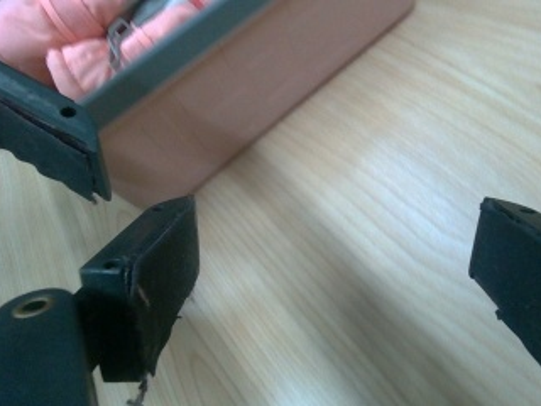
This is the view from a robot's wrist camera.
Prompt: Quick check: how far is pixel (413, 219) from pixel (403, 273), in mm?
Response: 28 millimeters.

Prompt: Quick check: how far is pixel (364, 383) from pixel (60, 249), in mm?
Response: 211 millimeters.

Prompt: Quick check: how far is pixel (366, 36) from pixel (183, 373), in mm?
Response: 225 millimeters.

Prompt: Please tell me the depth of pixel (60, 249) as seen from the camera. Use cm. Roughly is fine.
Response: 25 centimeters.

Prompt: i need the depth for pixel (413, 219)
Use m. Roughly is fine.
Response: 0.17 meters.

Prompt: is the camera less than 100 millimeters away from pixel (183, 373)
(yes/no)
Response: No.

